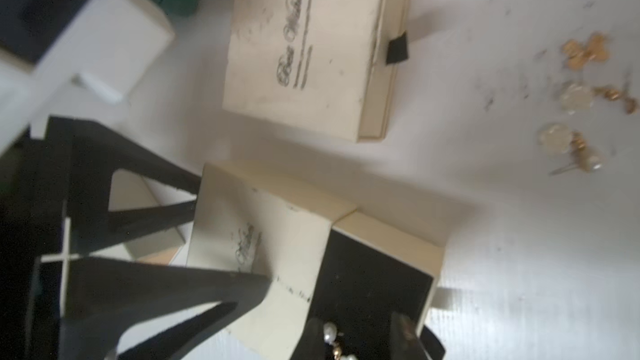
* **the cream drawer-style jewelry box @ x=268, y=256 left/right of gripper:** left
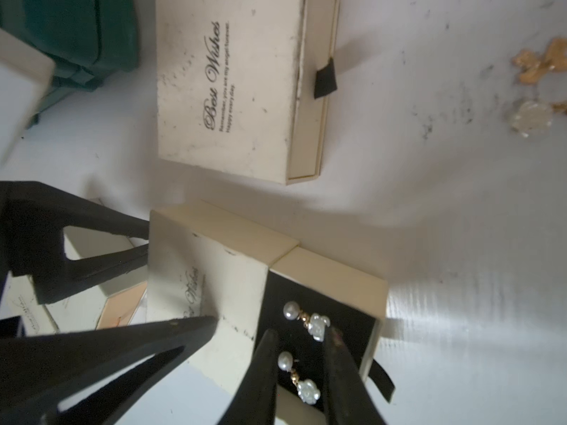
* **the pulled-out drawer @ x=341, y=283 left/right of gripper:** right
